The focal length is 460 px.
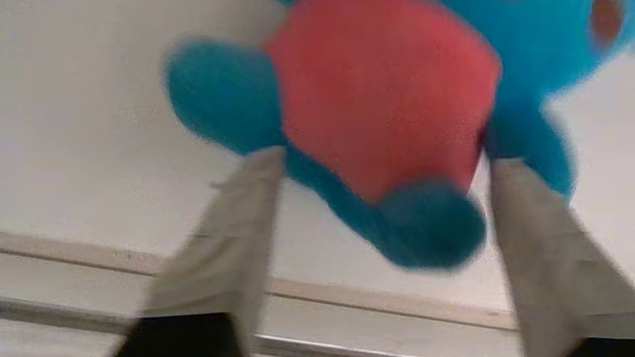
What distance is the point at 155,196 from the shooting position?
0.223 metres

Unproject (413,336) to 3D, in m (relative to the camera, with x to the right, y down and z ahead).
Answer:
(0.050, 0.082, 0.239)

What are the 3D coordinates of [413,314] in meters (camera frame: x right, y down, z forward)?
(0.050, 0.071, 0.239)

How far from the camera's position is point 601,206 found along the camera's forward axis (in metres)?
0.253

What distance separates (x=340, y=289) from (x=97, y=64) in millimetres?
159

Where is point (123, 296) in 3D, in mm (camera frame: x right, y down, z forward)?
(-90, 55, 221)

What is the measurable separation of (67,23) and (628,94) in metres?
0.300

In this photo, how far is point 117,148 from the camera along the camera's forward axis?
0.729ft

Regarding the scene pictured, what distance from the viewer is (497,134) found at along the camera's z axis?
16.0 cm

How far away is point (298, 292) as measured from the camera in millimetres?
232

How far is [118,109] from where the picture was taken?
0.223m

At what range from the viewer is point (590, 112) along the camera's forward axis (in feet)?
0.834

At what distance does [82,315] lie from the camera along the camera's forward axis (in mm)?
219

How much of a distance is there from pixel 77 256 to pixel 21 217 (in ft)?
0.097

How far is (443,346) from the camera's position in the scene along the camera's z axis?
0.241 m

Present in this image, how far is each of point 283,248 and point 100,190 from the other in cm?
8.9

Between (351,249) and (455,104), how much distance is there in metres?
0.107
